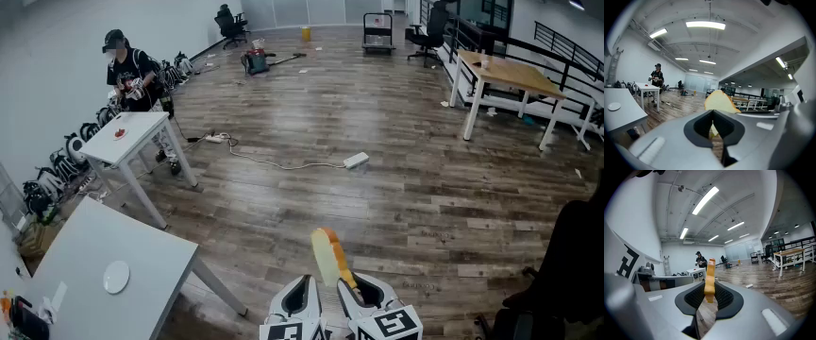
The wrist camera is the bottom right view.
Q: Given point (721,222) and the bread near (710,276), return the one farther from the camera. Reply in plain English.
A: point (721,222)
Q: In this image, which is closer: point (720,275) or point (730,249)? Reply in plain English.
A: It looks like point (720,275) is nearer.
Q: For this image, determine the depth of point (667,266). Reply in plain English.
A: Somewhere near 2.99m.
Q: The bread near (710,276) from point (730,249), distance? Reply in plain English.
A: Estimated: 6.62m.
